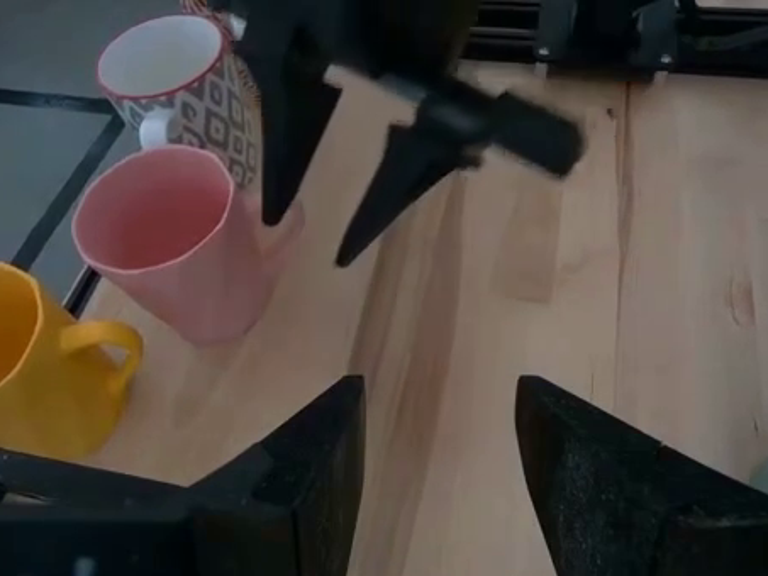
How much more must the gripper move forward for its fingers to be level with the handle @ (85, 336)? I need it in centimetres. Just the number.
15.6
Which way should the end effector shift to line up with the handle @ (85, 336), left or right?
left
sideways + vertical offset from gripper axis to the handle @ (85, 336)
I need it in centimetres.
left: 16.9, down: 5.0
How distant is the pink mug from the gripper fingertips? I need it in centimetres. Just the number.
28.8
